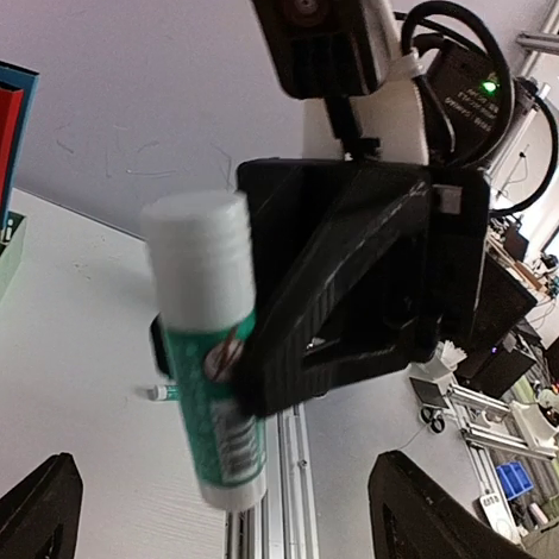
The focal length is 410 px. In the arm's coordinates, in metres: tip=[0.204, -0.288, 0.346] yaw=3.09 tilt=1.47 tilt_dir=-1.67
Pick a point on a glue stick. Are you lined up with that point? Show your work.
Glue stick: pixel (196, 232)
Where the gripper would land if lowered straight down: (222, 482)
Offset right in the picture ≈ -0.029 m
Offset up in the picture ≈ 0.008 m
Picture right, in the arm's axes = (cos(yaw), sin(yaw)) = (cos(3.09), sin(3.09)) = (-0.999, 0.052)
Picture up, in the arm's axes = (-sin(yaw), cos(yaw)) = (-0.052, -0.999)
Move = offset right * picture right + offset up * picture up = -0.029 * (-0.999, 0.052) + 0.008 * (-0.052, -0.999) = (0.029, -0.010) m
Goal = tip + move = (0.204, -0.288) + (0.029, -0.010) = (0.233, -0.298) m
Length of the move = sqrt(0.029^2 + (-0.010)^2) = 0.031 m
Lined up (within 0.02 m)? 0.031 >= 0.02, so no
